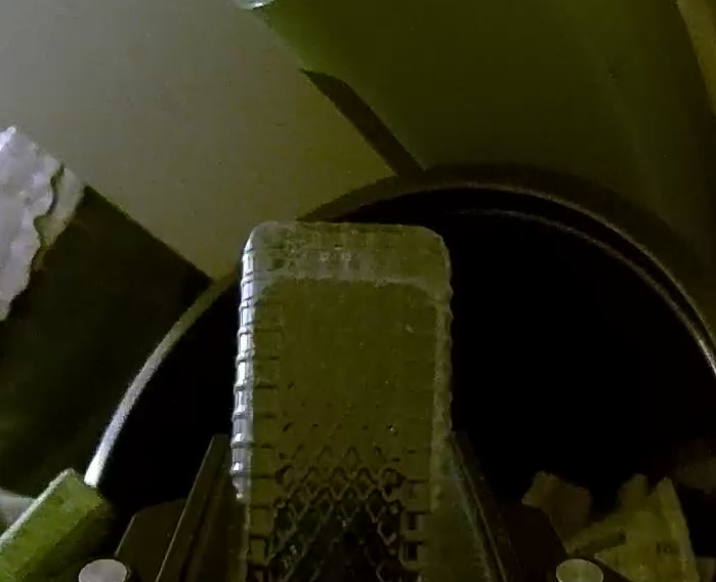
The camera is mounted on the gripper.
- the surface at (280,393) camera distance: 0.099 meters
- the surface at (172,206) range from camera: 0.619 meters
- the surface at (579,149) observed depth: 0.291 meters
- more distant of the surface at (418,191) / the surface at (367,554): The surface at (418,191)
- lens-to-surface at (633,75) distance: 0.277 meters
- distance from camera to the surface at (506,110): 0.272 meters
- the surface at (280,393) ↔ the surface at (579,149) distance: 0.242 meters
